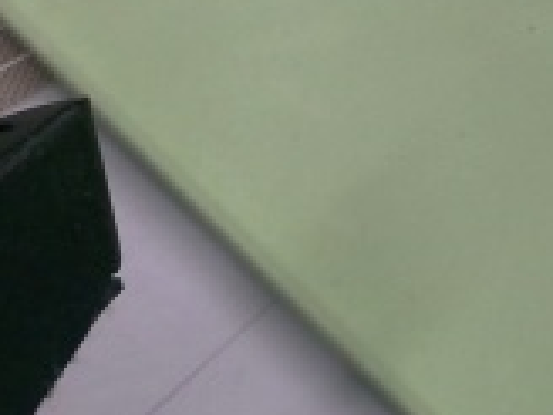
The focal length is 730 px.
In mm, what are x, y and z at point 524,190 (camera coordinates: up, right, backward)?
(5, 75, -213)

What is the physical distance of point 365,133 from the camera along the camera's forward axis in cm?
21.9

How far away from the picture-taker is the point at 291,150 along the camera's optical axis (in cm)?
21.5

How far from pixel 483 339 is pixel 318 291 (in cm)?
4.6

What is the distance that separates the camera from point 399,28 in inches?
9.45

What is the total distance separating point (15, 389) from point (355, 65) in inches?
6.81

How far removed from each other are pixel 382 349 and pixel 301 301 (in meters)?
0.024

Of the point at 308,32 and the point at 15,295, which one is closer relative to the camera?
the point at 15,295

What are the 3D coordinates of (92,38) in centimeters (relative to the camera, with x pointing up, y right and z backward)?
(5.0, -5.2, -22.9)

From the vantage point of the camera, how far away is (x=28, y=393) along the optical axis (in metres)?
0.079

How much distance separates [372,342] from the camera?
18.8cm

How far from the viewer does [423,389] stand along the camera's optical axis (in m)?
0.183

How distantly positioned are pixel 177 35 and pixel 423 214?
0.305 feet

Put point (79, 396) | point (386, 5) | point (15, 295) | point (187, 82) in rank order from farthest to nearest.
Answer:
1. point (386, 5)
2. point (187, 82)
3. point (79, 396)
4. point (15, 295)

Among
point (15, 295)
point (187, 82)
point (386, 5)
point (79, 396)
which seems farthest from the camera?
point (386, 5)

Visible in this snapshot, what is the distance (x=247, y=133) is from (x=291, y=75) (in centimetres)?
2.5

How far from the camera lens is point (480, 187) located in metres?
0.212

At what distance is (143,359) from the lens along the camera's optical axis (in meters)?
0.187

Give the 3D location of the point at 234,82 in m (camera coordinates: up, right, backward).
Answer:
(0.037, -0.011, -0.225)

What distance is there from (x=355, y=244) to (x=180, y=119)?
0.062 meters

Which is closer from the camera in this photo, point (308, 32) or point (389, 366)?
point (389, 366)

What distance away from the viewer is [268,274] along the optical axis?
0.624 feet
